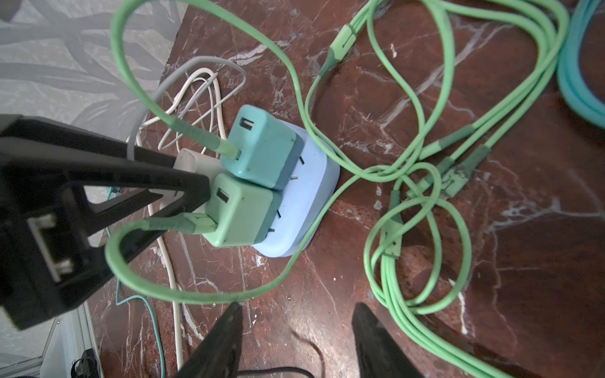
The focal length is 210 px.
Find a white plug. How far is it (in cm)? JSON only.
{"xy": [307, 192], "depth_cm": 15.5}
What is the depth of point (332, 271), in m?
0.166
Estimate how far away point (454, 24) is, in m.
0.144
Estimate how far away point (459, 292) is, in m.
0.120
